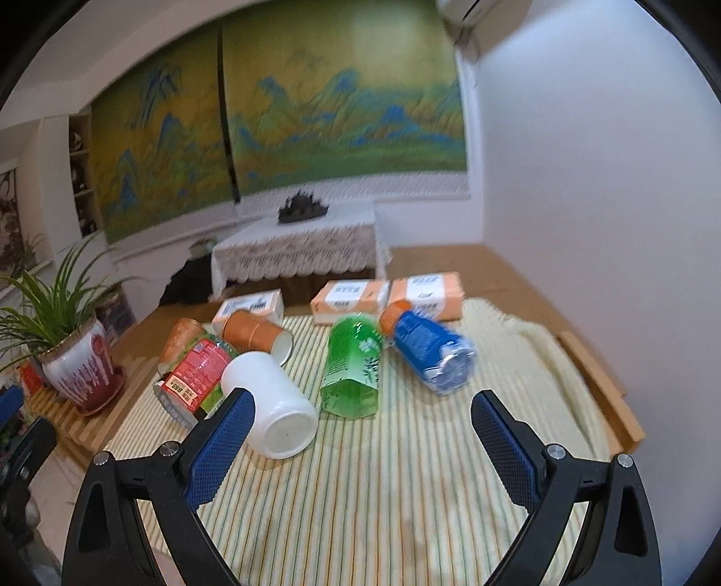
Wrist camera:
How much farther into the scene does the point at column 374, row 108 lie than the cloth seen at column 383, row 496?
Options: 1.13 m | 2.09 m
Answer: 1.13 m
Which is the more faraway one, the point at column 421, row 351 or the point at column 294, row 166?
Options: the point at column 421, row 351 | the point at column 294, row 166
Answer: the point at column 294, row 166
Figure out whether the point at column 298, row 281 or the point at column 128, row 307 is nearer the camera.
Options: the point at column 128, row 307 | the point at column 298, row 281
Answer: the point at column 298, row 281
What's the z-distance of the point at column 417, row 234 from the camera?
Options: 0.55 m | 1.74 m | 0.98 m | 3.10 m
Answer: 1.74 m
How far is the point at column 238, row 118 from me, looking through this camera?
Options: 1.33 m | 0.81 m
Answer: 1.33 m
